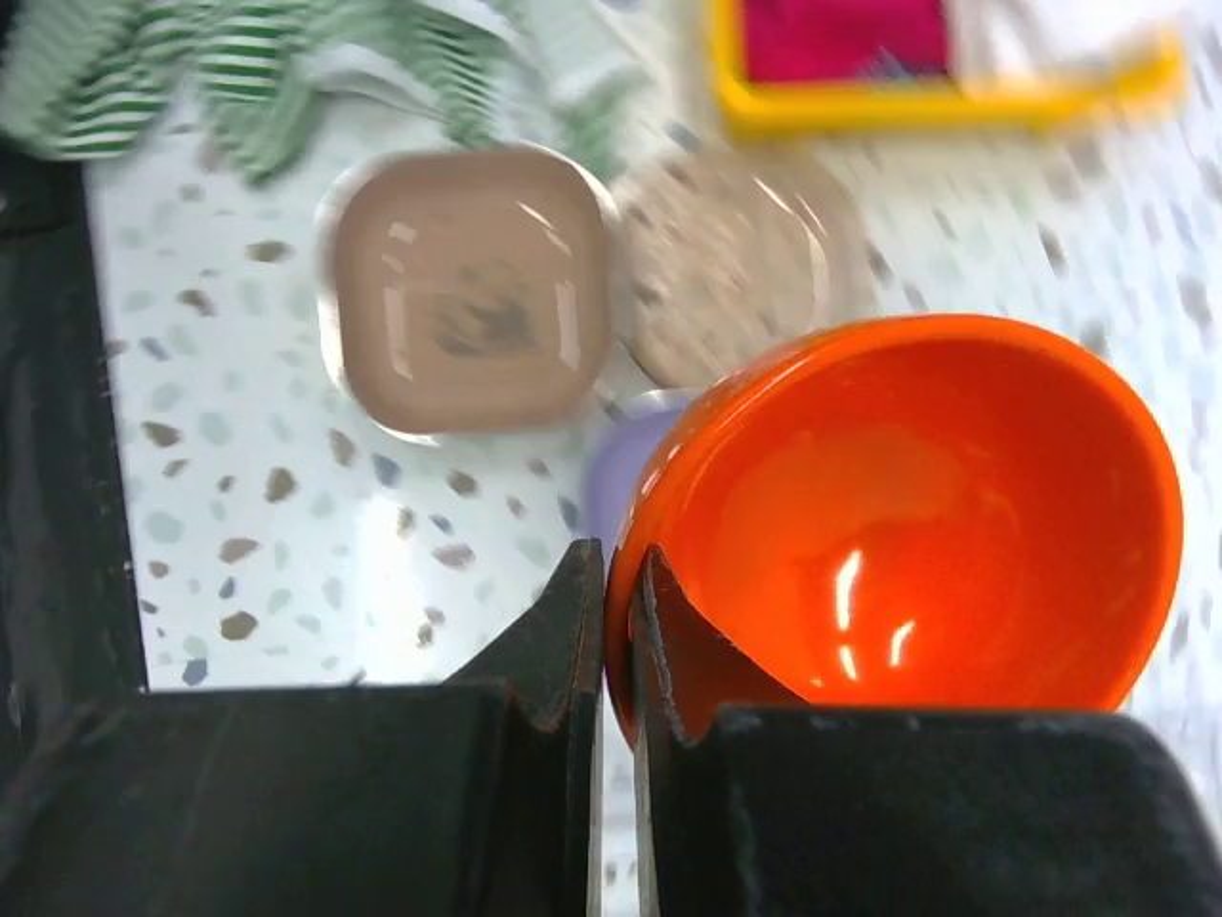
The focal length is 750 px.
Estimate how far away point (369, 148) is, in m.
0.417
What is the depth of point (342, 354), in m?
0.368
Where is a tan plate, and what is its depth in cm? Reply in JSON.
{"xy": [745, 243], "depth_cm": 42.8}
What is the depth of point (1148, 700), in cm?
43.1
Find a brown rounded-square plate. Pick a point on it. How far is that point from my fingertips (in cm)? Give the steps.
Where the fingertips would meet: pixel (619, 560), depth: about 14.9 cm
Brown rounded-square plate: pixel (468, 262), depth: about 40.0 cm
Forward = object depth - fingertip depth = 40.0 - 14.9 = 25.1 cm
Right of the fingertips: about -8.3 cm
Down from the fingertips: about -12.9 cm
Total distance = sqrt(forward^2 + right^2 + down^2) = sqrt(25.1^2 + (-8.3)^2 + (-12.9)^2) = 29.4 cm
